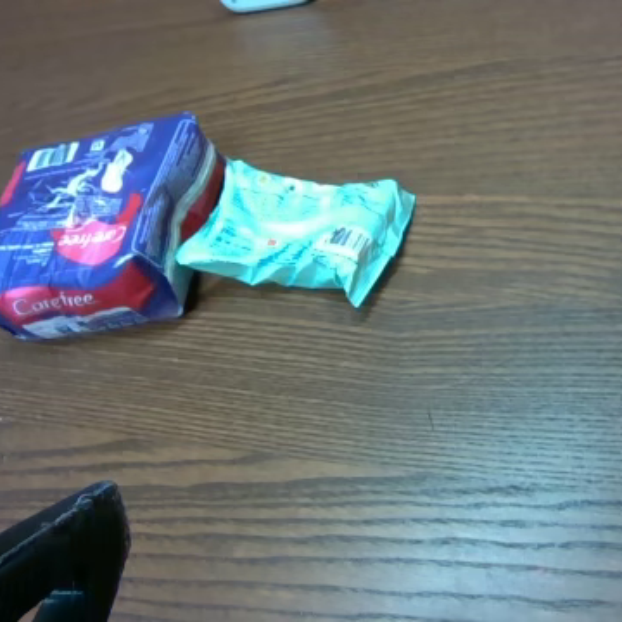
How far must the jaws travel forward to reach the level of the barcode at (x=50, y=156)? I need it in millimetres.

The barcode at (x=50, y=156): 283 mm.

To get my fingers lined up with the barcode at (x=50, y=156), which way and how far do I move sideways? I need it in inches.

About 8.5 in left.

